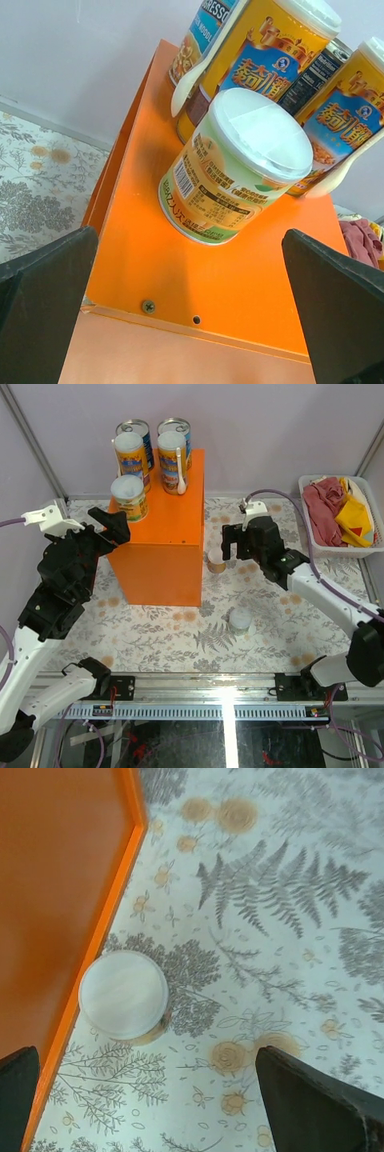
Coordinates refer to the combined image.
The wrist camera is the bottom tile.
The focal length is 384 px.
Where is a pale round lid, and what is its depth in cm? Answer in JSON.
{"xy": [123, 995], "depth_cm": 27.8}
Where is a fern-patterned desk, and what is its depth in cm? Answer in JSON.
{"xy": [303, 944], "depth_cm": 34.5}
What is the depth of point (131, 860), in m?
0.371
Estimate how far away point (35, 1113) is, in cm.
33.4
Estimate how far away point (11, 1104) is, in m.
0.120
